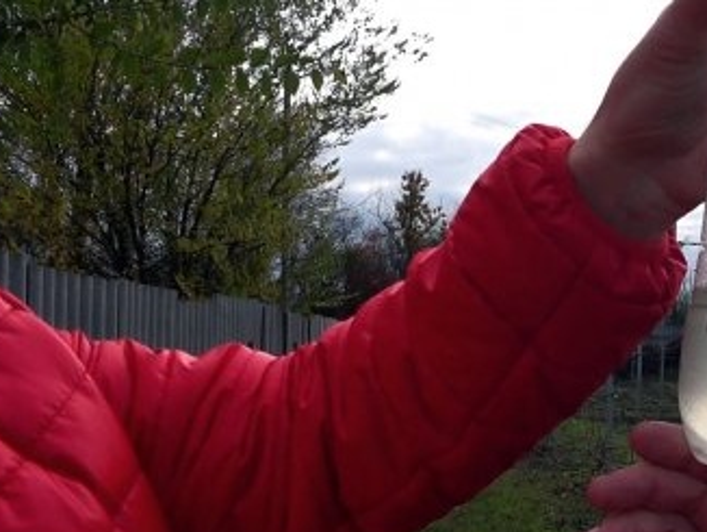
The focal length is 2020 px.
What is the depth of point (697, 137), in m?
0.91
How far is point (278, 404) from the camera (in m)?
1.03
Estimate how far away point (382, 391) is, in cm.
100.6
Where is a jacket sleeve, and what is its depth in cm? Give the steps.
Pixel: (395, 387)
Endpoints: (165, 513), (669, 239)
Size in the image = √((669 − 165)² + (513 − 239)²) = 574 px
True size ≈ 28.8 cm
Distance from the camera = focal length × true size / size in the image = 2020 × 28.8 / 574 = 101.4 cm
